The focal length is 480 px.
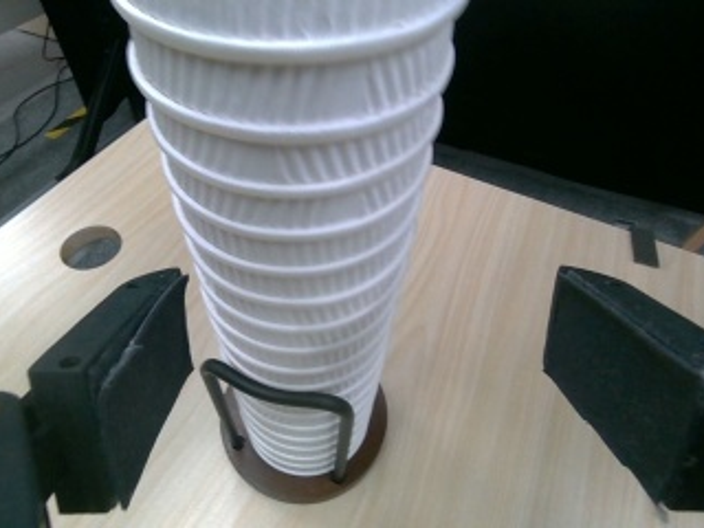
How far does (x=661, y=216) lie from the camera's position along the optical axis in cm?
139.8

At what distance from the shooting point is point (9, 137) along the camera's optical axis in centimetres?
141.9

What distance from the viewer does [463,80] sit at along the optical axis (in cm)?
127.1

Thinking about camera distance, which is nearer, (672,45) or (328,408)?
(328,408)

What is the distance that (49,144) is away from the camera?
4.655 feet

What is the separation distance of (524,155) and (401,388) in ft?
3.879

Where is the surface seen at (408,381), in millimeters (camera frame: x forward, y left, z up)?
(337, -39, -82)

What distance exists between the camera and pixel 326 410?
0.192m

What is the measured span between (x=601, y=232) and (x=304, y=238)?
41.7 centimetres

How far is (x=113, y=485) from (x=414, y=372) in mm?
290

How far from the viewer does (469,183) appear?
19.02 inches

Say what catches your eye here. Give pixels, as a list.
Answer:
- round brown wire holder (306, 478)

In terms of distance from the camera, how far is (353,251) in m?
0.129

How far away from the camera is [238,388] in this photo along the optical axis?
7.45 inches

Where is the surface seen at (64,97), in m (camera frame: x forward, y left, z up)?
(1.573, 0.994, 0.576)

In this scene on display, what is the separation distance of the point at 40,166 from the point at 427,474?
1.499m

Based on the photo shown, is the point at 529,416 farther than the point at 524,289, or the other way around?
the point at 524,289

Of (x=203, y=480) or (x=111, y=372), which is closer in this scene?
(x=111, y=372)
